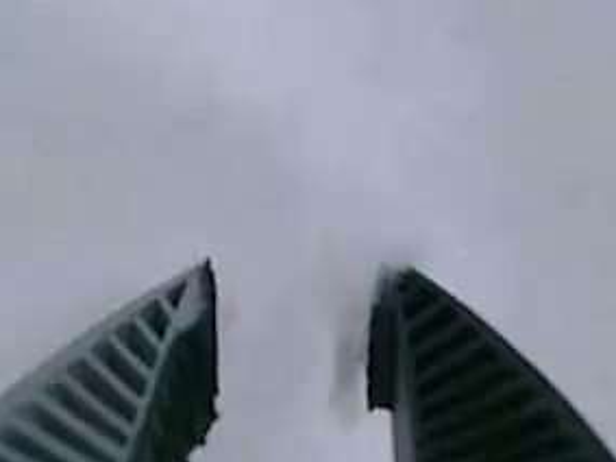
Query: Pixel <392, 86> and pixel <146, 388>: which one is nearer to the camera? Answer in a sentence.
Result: The nearer one is pixel <146, 388>.
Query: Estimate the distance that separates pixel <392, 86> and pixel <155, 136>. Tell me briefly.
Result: roughly 0.034 meters
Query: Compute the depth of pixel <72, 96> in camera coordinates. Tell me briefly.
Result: Depth: 0.136 meters.
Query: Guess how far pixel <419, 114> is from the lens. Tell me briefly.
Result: Around 0.139 meters.
